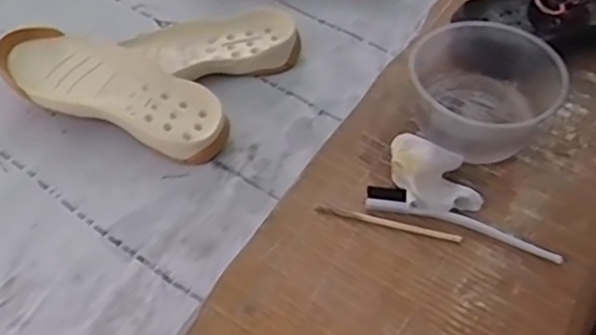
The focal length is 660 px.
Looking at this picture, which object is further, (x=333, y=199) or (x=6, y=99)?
(x=6, y=99)

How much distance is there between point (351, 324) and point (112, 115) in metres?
0.323

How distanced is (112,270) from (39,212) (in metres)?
0.102

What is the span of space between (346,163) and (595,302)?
0.242m

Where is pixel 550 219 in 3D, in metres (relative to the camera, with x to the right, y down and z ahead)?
(0.224, 0.046, 0.587)

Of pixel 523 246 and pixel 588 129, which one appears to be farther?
pixel 588 129

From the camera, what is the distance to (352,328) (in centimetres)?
52.2

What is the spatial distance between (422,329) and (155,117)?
337mm

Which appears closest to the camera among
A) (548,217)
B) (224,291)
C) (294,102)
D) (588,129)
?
(224,291)

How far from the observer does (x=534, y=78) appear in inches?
25.31

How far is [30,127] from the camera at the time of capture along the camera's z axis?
0.685 meters

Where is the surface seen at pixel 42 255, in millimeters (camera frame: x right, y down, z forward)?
(-231, 80, 593)

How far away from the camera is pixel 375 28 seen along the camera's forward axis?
2.602 feet

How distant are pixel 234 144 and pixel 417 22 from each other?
272 mm

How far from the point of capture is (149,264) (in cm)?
59.1

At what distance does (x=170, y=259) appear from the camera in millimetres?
594

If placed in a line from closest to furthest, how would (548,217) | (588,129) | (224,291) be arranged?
(224,291), (548,217), (588,129)

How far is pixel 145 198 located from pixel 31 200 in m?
0.110

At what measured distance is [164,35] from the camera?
77.8 centimetres

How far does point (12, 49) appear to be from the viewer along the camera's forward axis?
683mm

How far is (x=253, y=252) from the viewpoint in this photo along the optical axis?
56.0cm

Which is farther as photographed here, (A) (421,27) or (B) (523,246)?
(A) (421,27)

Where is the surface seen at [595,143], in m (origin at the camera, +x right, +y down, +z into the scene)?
(0.286, -0.023, 0.639)
